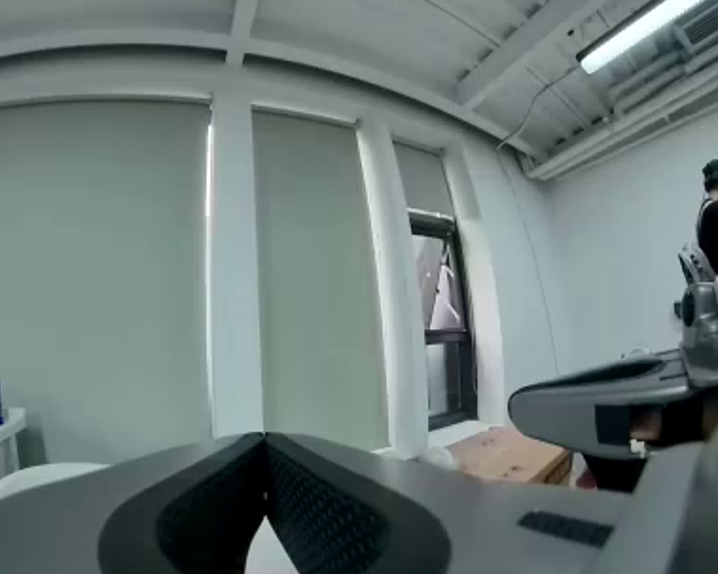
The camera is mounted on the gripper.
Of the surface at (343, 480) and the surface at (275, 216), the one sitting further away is the surface at (275, 216).
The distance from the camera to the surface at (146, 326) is 1028 millimeters.
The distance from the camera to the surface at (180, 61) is 1174 millimeters.
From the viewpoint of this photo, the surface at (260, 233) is 1422 millimeters away.
